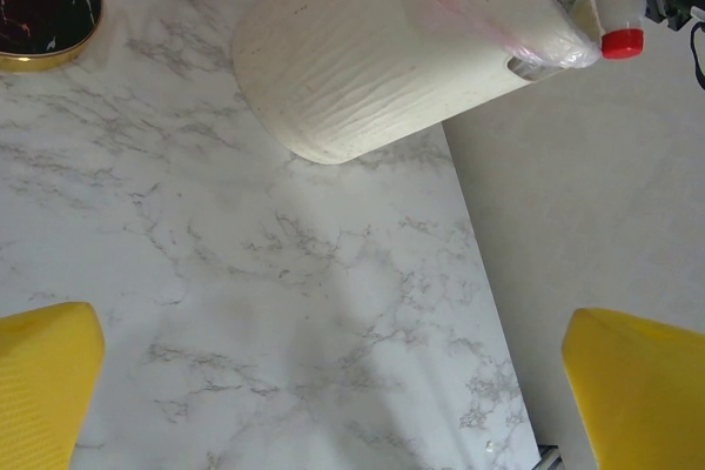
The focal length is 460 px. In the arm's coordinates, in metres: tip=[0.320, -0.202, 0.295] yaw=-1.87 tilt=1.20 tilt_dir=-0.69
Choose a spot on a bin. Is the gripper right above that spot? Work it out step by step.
Bin: at (388, 47)
Spot straight below the gripper: (6, 401)
Error right in the picture: about 0.155 m
Error up in the picture: about 0.269 m
Picture right, in the arm's axes = (cos(yaw), sin(yaw)) = (cos(-1.87), sin(-1.87)) = (-0.295, -0.956)
Picture up, in the arm's axes = (-sin(yaw), cos(yaw)) = (0.956, -0.295)
Move = error right * picture right + error up * picture up = 0.155 * (-0.295, -0.956) + 0.269 * (0.956, -0.295) = (0.211, -0.228) m
New position = tip + move = (0.320, -0.202) + (0.211, -0.228) = (0.531, -0.430) m
Length of the move = sqrt(0.211^2 + (-0.228)^2) = 0.311 m
Lined up (within 0.02 m)? 0.311 >= 0.02, so no
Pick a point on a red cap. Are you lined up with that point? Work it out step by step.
Red cap: at (624, 44)
Spot straight below the gripper: (6, 401)
Error right in the picture: about 0.310 m
Error up in the picture: about 0.285 m
Picture right, in the arm's axes = (cos(yaw), sin(yaw)) = (cos(-1.87), sin(-1.87)) = (-0.295, -0.956)
Picture up, in the arm's axes = (-sin(yaw), cos(yaw)) = (0.956, -0.295)
Move = error right * picture right + error up * picture up = 0.310 * (-0.295, -0.956) + 0.285 * (0.956, -0.295) = (0.181, -0.380) m
New position = tip + move = (0.320, -0.202) + (0.181, -0.380) = (0.501, -0.582) m
Length of the move = sqrt(0.181^2 + (-0.380)^2) = 0.421 m
Lined up (within 0.02 m)? 0.421 >= 0.02, so no
